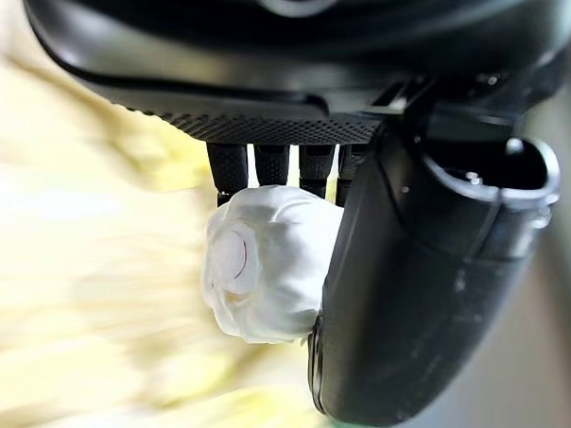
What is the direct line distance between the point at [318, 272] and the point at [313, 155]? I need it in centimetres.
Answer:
5.7
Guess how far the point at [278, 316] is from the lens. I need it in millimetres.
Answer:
92
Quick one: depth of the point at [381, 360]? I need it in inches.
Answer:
2.5
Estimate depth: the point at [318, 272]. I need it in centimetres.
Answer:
9.2
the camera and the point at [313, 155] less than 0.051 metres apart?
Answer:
no
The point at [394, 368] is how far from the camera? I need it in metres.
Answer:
0.063
